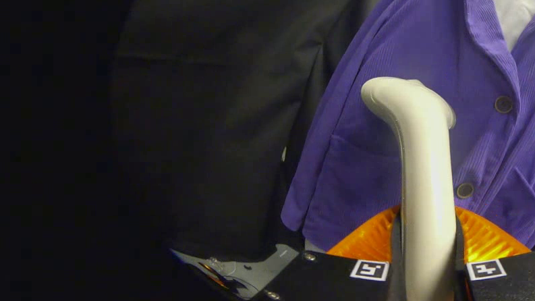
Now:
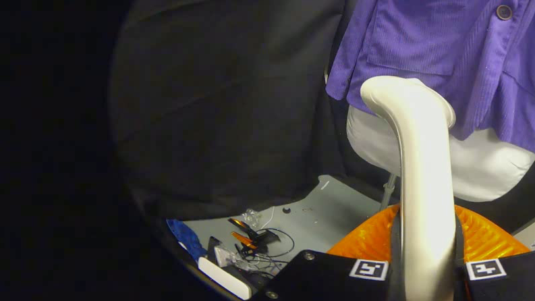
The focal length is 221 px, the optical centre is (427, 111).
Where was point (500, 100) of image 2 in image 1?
hidden
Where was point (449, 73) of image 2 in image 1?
hidden
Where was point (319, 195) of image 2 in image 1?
[278, 260]
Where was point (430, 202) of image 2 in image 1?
moved
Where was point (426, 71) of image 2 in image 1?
hidden
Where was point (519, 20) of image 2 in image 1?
[479, 195]
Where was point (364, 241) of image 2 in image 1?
on the gripper
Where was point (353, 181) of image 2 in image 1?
hidden
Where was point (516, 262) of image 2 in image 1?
on the gripper
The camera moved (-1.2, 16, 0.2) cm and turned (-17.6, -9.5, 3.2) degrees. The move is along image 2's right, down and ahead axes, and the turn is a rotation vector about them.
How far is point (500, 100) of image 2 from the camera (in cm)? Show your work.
In image 1: hidden, so can't triangulate
Depth ≈ 26.9 cm
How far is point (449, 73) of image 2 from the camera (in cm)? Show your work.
In image 1: hidden, so can't triangulate
Depth ≈ 27.8 cm
